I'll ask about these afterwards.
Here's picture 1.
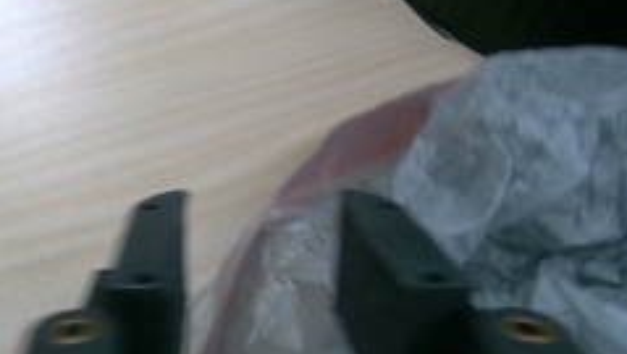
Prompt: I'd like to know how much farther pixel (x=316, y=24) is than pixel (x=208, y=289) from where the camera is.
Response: 0.102 meters more distance.

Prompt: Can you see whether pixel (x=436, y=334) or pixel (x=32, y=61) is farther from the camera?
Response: pixel (x=32, y=61)

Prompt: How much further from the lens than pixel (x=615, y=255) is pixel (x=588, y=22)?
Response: Roughly 0.055 meters farther from the camera.

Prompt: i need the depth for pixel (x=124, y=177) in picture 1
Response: Close to 0.189 meters.

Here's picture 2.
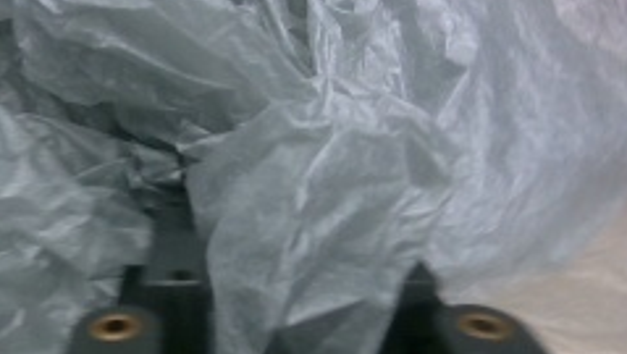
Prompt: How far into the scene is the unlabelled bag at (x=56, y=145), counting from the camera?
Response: Maybe 0.120 meters.

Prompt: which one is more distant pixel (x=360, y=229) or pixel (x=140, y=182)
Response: That would be pixel (x=140, y=182).

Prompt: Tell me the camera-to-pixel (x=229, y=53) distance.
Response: That's 0.108 meters.

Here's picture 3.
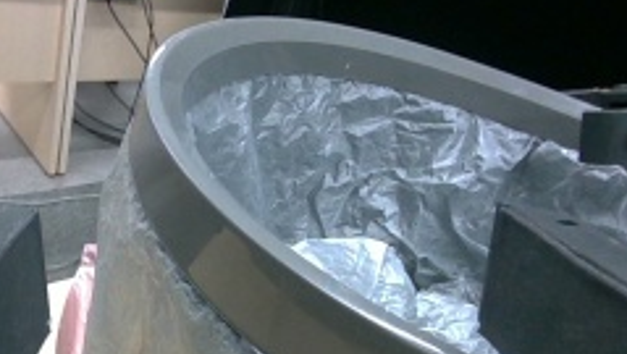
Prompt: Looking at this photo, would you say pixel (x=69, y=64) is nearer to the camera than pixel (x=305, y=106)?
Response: No.

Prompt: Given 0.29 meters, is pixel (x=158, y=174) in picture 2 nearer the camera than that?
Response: Yes.

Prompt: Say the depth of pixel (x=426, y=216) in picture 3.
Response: 0.300 meters.

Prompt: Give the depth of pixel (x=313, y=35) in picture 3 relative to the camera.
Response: Estimated at 0.268 meters.

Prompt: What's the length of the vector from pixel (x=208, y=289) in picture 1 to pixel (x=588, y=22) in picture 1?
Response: Just about 0.191 meters.

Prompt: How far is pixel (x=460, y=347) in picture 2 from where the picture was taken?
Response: That's 0.072 meters.

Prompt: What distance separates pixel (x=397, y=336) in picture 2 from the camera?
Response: 0.081 meters, roughly.

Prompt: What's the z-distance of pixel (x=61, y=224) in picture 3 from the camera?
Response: Its depth is about 1.521 meters.

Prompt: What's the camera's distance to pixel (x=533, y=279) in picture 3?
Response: I'd say 0.088 meters.

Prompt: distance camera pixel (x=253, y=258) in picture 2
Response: Its depth is about 0.081 meters.

